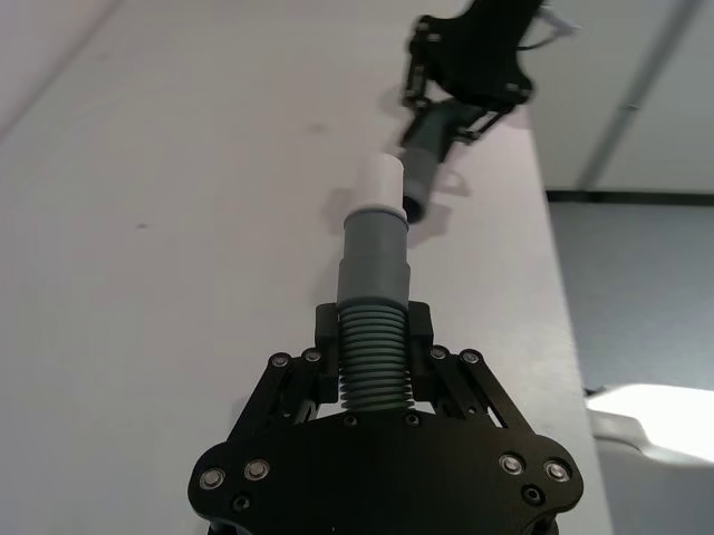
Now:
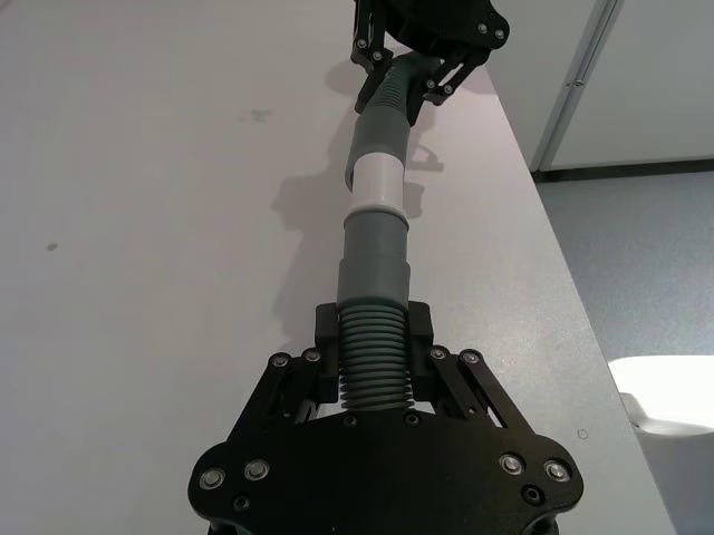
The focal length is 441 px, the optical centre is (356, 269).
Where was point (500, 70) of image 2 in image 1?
[553, 89]
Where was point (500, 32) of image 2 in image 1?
[525, 91]
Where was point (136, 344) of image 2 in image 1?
[202, 314]
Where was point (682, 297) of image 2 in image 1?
[711, 332]
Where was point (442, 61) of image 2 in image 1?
[476, 109]
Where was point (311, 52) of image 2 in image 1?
[370, 74]
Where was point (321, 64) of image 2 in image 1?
[377, 85]
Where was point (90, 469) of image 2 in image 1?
[162, 405]
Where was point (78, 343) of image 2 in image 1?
[157, 307]
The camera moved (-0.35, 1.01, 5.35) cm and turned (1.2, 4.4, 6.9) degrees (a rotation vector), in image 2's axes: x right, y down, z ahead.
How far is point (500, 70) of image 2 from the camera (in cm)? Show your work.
Match in image 1: (553, 89)
Lens distortion: small
Corrected for the turn = (553, 89) rotated by (-1.2, -4.4, -6.9) degrees = (491, 85)
Disparity in y = 85 - 70 = 15 px
Pixels from centre = 85 - 269 = -184 px
Depth = (focal length * move down - pixels from centre * move ahead) / disparity = (441 * 1.01 - (-184) * 5.35) / 15 = (445.41 - (-984.4)) / 15 = 1429.81 / 15 = 95.3 cm
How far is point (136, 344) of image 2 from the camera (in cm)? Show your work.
Match in image 1: (202, 314)
Lens distortion: small
Corrected for the turn = (202, 314) rotated by (-1.2, -4.4, -6.9) degrees = (170, 346)
Disparity in x = 170 - 136 = 34 px
Pixels from centre = 170 - 356 = -186 px
Depth = (focal length * move right - pixels from centre * move ahead) / disparity = (441 * (-0.35) - (-186) * 5.35) / 34 = (-154.35 - (-995.1)) / 34 = 840.75 / 34 = 24.7 cm
